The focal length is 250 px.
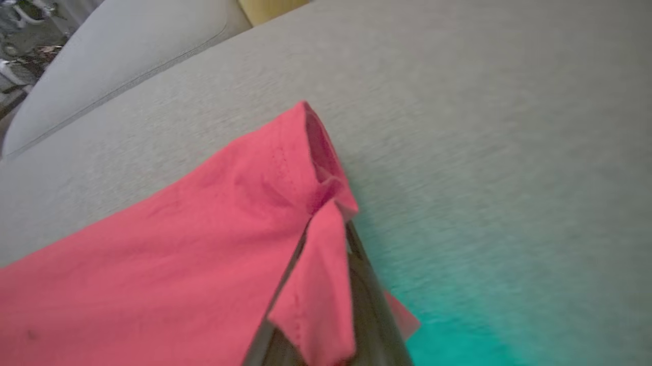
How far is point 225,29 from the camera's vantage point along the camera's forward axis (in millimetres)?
433

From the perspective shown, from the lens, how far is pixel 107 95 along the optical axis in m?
0.423

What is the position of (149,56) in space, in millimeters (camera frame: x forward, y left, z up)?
(421, 305, 254)

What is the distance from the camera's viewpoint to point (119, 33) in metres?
0.473

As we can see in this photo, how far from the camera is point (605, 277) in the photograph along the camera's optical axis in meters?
0.082

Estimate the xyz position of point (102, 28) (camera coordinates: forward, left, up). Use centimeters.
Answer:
(53.7, 50.6, 39.7)

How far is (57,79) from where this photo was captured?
46.8 cm

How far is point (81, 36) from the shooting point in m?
0.583

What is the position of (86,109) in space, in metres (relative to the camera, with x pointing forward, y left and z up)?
(0.425, 0.421, 0.167)

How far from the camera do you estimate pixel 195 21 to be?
1.445 feet

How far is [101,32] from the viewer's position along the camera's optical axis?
0.519 metres

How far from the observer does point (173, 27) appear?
1.430 ft
